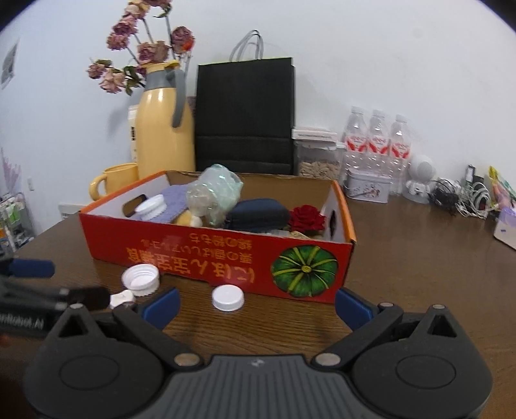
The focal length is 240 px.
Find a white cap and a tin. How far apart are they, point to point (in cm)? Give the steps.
White cap: at (227, 298), depth ≈ 21.4 cm
Tin: at (368, 187), depth ≈ 50.4 cm
Gap in the image plane ≈ 32.4 cm
Depth gap = 50.4 - 21.4 = 29.0 cm
Total distance = √(gap in the image plane² + depth gap²) = √(32.4² + 29.0²) = 43.5 cm
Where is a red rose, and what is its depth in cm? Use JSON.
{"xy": [306, 219], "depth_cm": 33.6}
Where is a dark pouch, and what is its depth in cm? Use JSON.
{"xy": [258, 211], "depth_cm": 25.0}
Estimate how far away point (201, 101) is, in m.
0.533
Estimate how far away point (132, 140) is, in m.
0.534
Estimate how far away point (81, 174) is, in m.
0.849
